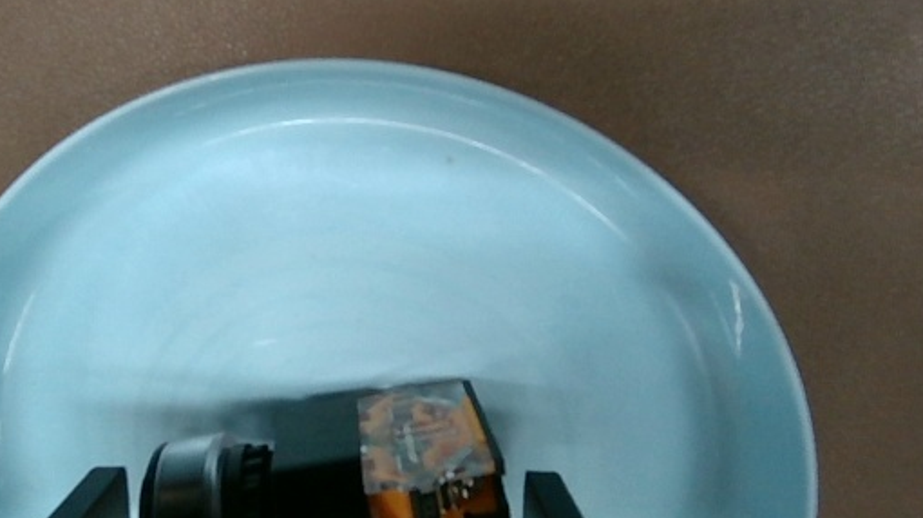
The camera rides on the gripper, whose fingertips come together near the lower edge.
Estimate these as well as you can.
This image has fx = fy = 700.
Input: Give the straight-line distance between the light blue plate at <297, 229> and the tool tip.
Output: 0.070 m.
